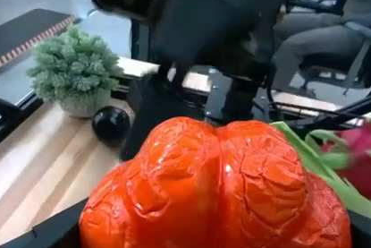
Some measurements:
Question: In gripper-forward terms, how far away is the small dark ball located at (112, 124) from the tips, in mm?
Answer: Looks like 345mm.

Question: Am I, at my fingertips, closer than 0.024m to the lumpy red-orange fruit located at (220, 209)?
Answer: no

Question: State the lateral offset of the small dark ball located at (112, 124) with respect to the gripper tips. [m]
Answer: From here, 0.125m left.

